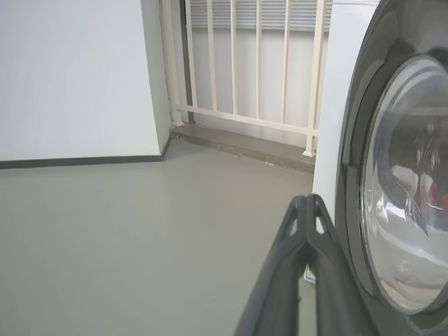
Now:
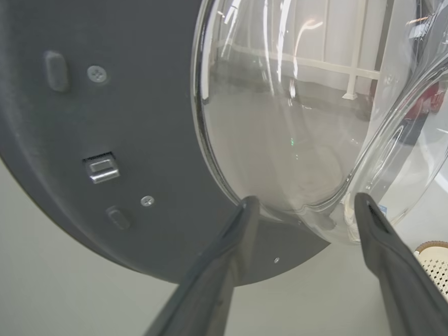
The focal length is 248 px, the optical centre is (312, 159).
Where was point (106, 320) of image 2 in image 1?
out of view
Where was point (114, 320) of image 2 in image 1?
out of view
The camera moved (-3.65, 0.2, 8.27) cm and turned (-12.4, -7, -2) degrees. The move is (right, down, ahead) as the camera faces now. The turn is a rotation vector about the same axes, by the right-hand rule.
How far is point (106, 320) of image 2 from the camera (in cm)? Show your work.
Match in image 1: out of view, so can't triangulate
Estimated depth ≈ 44.6 cm
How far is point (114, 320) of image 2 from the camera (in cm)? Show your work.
Match in image 1: out of view, so can't triangulate
Estimated depth ≈ 44.7 cm
